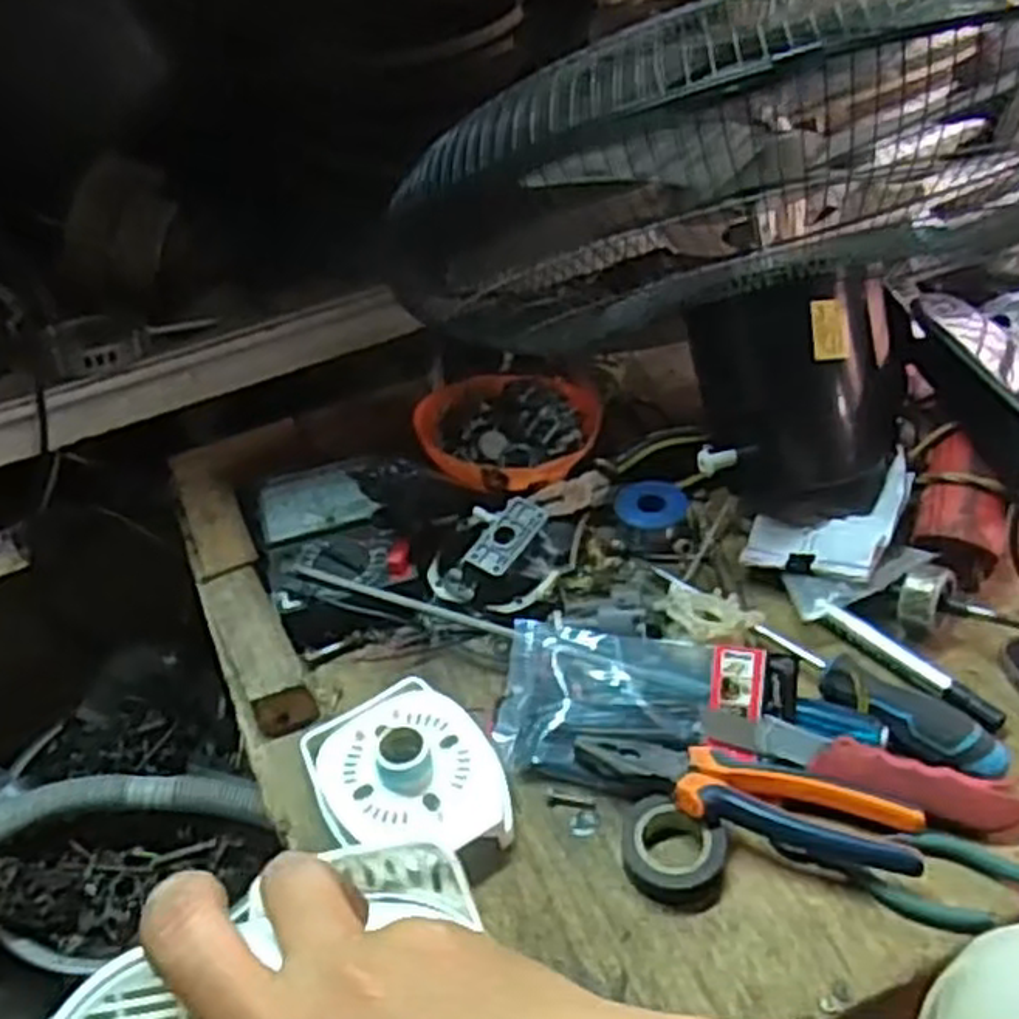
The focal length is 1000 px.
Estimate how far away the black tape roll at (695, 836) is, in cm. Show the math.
Edge pixels: (669, 797), (669, 908)
Real size parallel to the image plane ≈ 6.2 cm
Size in the image = 908 − 797 = 111 px
Depth = focal length × real size / size in the image = 1000 × 6.2 / 111 = 55.9 cm
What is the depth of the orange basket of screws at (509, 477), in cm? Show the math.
Edge pixels: (411, 422), (601, 428)
Real size parallel to the image plane ≈ 15.5 cm
Size in the image = √((601 − 411)² + (428 − 422)²) = 190 px
Depth = focal length × real size / size in the image = 1000 × 15.5 / 190 = 81.6 cm
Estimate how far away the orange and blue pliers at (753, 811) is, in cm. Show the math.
Edge pixels: (577, 750), (924, 857)
Real size parallel to the image plane ≈ 20.6 cm
Size in the image = √((924 − 577)² + (857 − 750)²) = 363 px
Depth = focal length × real size / size in the image = 1000 × 20.6 / 363 = 56.7 cm
